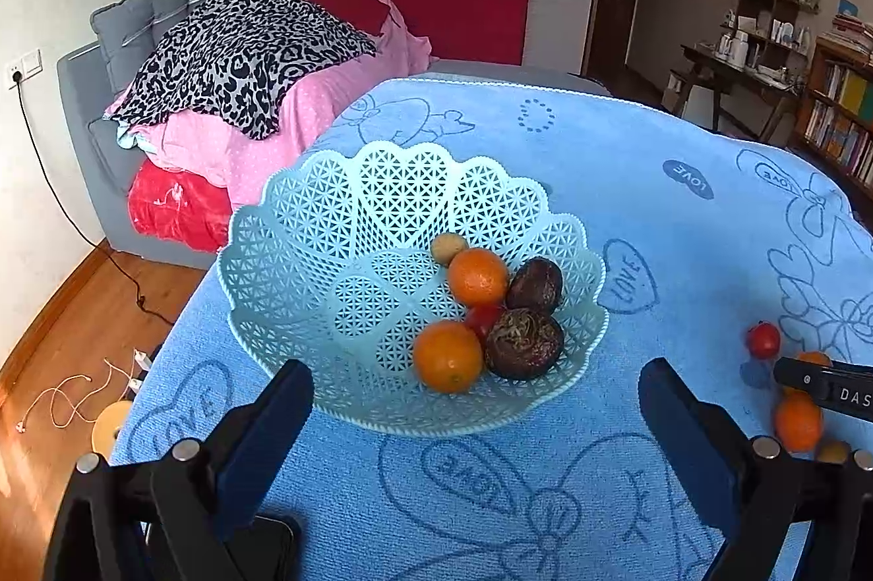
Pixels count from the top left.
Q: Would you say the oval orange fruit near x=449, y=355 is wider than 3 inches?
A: No.
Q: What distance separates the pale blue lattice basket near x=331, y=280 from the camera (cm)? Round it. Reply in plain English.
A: In camera coordinates, the pale blue lattice basket near x=331, y=280 has a depth of 25 centimeters.
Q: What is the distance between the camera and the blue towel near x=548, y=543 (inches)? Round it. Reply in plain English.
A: From where the picture was taken, the blue towel near x=548, y=543 is about 6 inches away.
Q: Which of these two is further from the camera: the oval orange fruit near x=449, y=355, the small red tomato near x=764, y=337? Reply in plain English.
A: Between the oval orange fruit near x=449, y=355 and the small red tomato near x=764, y=337, the greater distance from the camera belongs to the small red tomato.
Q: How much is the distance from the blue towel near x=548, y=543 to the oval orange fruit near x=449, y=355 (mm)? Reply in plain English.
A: Going straight from the blue towel near x=548, y=543 to the oval orange fruit near x=449, y=355 covers 104 millimeters.
